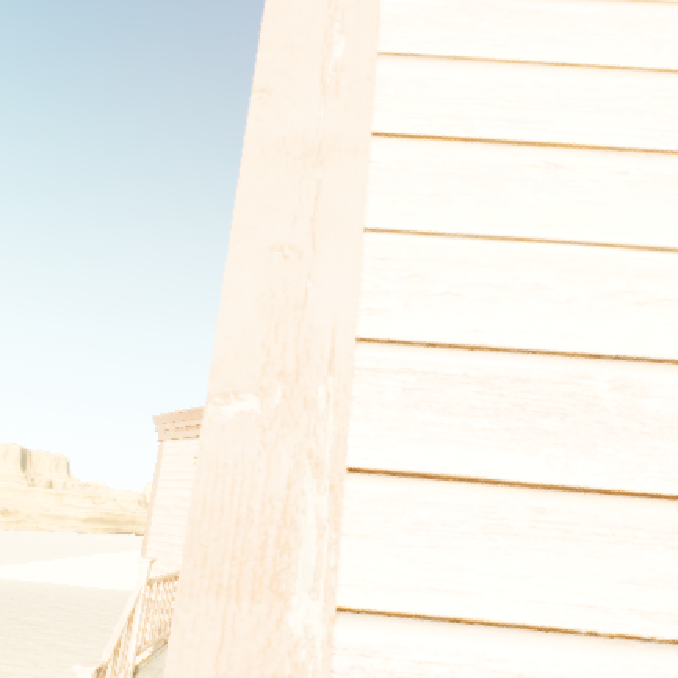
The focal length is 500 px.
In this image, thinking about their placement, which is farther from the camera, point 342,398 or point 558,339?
point 558,339

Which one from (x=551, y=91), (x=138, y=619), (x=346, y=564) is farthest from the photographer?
(x=138, y=619)

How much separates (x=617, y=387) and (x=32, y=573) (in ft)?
149

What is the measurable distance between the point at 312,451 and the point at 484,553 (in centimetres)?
24

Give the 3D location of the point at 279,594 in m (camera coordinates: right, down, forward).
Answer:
(-0.07, 0.29, 0.53)

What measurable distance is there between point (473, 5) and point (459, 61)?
4.8 inches

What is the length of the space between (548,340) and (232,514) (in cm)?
46

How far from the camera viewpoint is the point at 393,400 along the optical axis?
2.11 feet

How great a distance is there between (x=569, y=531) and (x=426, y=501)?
0.17 m

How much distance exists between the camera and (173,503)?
347 inches

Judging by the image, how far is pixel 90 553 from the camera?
183ft

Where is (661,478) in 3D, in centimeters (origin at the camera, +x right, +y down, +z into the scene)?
(39, 17, 62)

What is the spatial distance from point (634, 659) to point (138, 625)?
16.5 feet

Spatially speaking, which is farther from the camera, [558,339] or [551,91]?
[551,91]

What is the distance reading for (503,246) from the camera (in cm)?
73

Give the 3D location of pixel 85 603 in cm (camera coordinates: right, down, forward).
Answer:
(-1428, 1492, 2591)

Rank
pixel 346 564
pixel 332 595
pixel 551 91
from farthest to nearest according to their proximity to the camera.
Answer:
1. pixel 551 91
2. pixel 346 564
3. pixel 332 595

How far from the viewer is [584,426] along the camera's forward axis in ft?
2.11

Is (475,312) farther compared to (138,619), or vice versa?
(138,619)

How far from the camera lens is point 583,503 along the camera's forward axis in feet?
2.00

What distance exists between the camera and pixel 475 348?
68 centimetres

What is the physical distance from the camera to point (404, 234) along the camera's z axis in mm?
734

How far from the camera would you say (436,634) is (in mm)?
545
